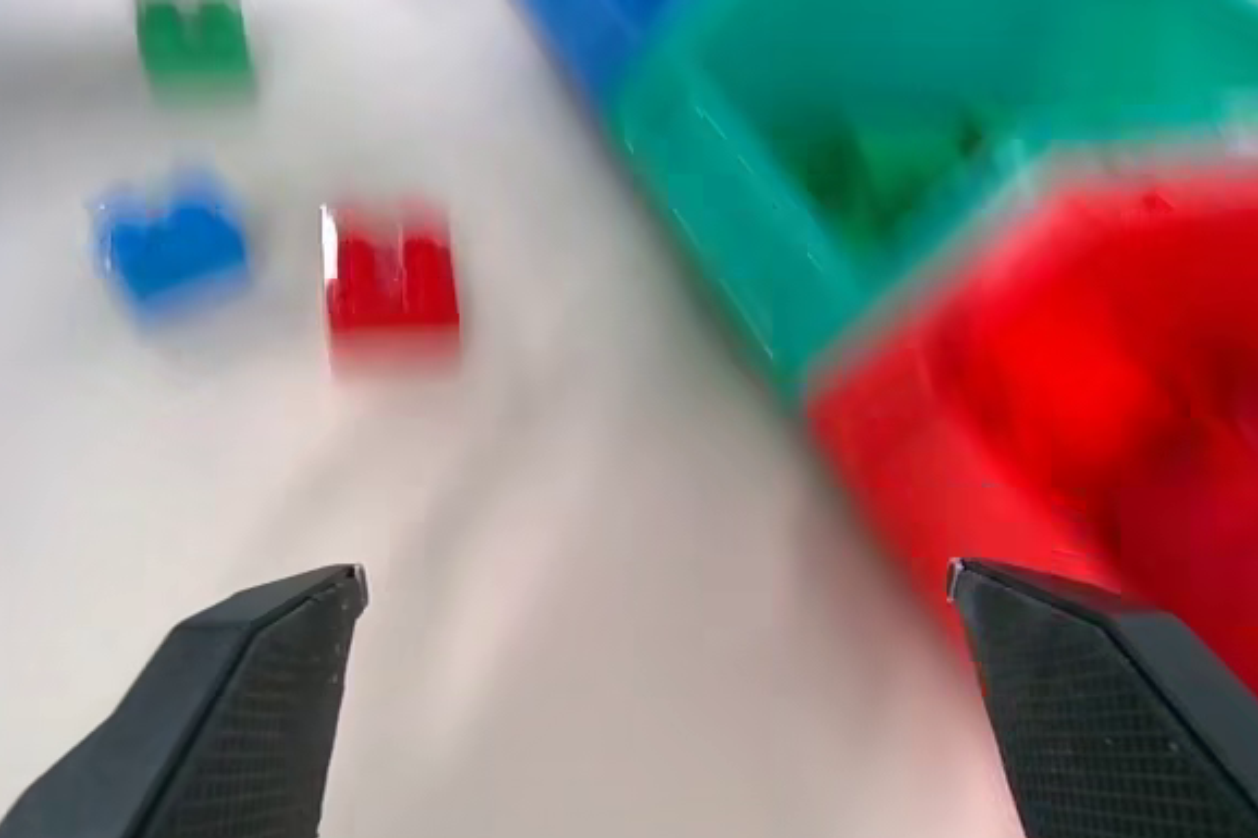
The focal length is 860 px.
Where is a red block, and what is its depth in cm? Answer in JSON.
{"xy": [388, 266], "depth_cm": 22.4}
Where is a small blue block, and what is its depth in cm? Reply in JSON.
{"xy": [170, 251], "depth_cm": 20.7}
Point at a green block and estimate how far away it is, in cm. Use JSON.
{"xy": [194, 48], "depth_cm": 26.3}
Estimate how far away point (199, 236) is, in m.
0.21
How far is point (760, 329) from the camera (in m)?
0.21
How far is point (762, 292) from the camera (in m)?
0.21
